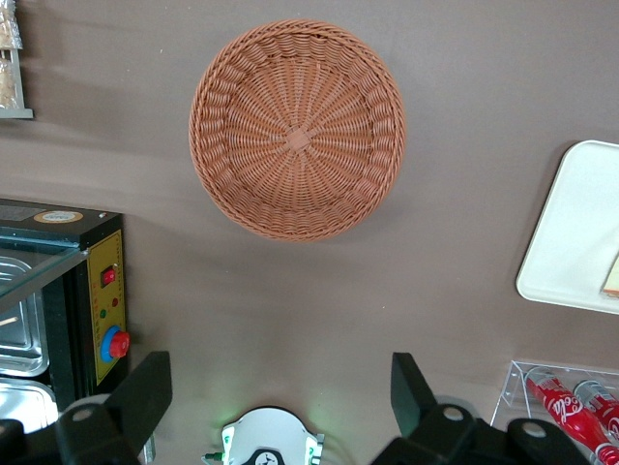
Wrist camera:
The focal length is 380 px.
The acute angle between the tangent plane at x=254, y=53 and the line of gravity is 34 deg.
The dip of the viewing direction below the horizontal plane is 72 deg.
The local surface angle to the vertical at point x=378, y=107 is 34 deg.
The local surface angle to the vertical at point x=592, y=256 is 90 deg.
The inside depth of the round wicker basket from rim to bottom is 46 millimeters.
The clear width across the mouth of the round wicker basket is 275 millimeters.
